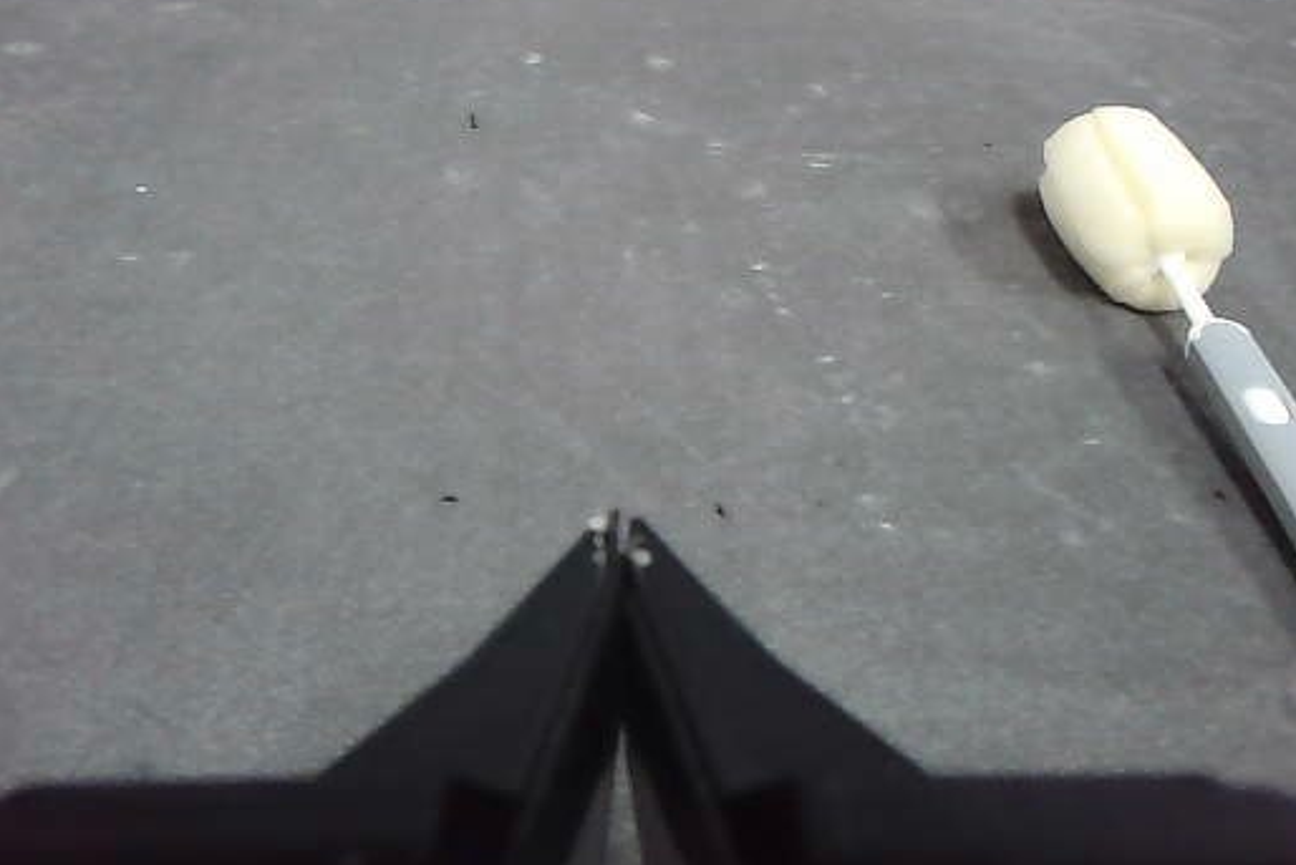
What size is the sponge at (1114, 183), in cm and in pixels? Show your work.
True span ≈ 8.1 cm
Edges: (1066, 125), (1203, 289)
Span in pixels = √((1203 − 1066)² + (289 − 125)²) = 214 px
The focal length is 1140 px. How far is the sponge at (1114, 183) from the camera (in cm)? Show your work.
Depth = focal length × true span / span in pixels = 1140 × 8.1 / 214 = 43.1 cm
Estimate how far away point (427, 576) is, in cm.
27.9
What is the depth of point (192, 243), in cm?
40.1
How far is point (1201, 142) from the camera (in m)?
0.543
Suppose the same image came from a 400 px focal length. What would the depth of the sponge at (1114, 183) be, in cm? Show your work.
Depth = focal length × true span / span in pixels = 400 × 8.1 / 214 = 15.1 cm
